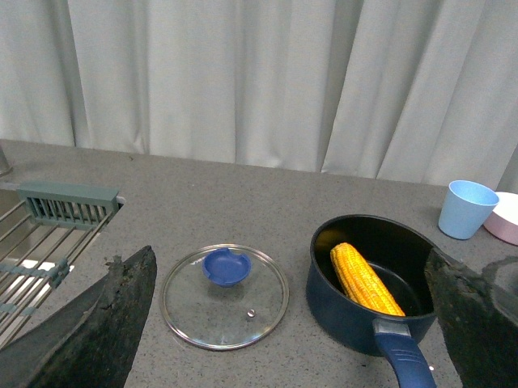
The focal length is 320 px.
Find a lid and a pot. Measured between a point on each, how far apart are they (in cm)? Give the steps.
Lid: at (225, 311), depth ≈ 40.6 cm
Pot: at (394, 250), depth ≈ 45.4 cm
Difference across the image ≈ 24.3 cm
Depth difference = 45.4 − 40.6 = 4.8 cm
Total distance = √(difference across the image² + depth difference²) = √(24.3² + 4.8²) = 24.8 cm
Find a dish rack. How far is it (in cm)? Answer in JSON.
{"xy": [57, 220], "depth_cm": 64.5}
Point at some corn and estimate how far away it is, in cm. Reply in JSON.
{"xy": [360, 282], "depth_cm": 38.4}
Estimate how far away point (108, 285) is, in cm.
7.7
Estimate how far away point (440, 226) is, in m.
0.58
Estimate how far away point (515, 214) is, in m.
0.61
